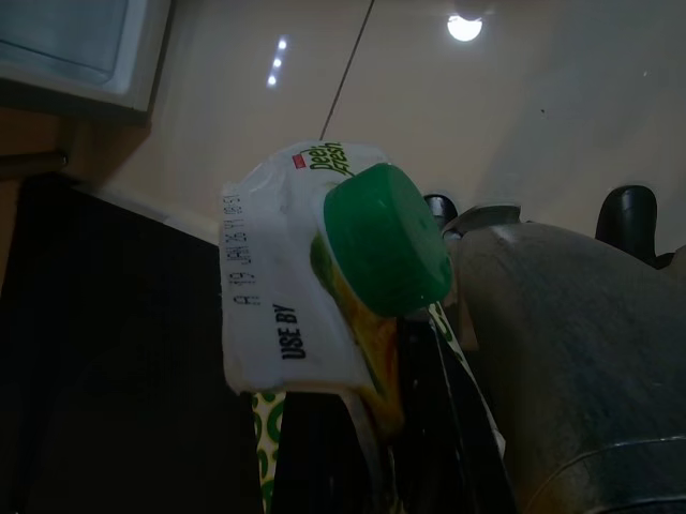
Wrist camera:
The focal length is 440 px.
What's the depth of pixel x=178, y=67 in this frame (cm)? about 63.6cm
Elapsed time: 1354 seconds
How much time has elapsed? 1354 seconds
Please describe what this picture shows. A white drink carton with a green screw cap and a printed use-by date is seen from above, over a shiny tiled floor in a dim room.
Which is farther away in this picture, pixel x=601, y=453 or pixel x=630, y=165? pixel x=630, y=165
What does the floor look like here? The floor is pale, shiny tile that reflects the lights above.
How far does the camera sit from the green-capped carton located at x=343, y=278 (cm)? about 6.8cm
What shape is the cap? The cap is round, like a short cylinder.
